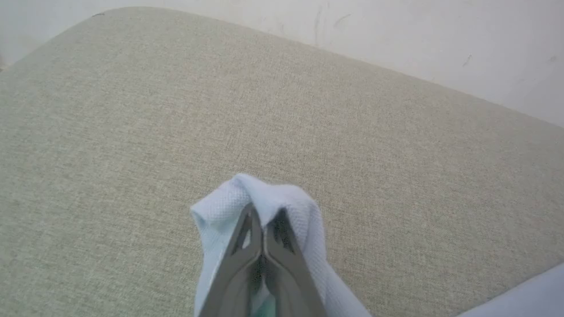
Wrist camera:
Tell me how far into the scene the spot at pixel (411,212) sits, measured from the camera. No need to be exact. 0.19 m
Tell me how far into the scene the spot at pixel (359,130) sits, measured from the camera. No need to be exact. 0.24 m
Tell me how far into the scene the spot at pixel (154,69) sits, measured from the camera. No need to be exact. 0.25 m
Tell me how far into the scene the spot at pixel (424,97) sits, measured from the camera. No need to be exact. 0.30 m
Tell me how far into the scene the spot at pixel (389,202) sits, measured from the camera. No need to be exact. 0.19 m
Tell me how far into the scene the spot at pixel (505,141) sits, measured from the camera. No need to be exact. 0.27 m
